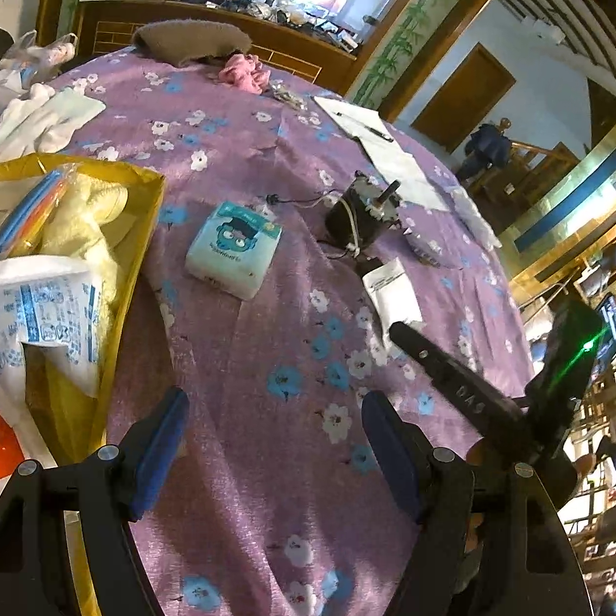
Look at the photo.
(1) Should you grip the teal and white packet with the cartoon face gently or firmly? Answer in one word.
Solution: Gently
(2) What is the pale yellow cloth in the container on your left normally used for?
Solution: Wiping or drying things
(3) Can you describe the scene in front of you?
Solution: I'm looking over a large surface covered with a purple floral cloth, with a small teal and white packet, a dark device with a cable, and some white papers on it. A yellow container holding cloth and plastic packaging is on the left, and my two gripper fingers are at the bottom. Further back there are a wooden headboard, a brown door and a person in dark clothing near a railing.
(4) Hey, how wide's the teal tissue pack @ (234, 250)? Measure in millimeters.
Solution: ~57 millimeters
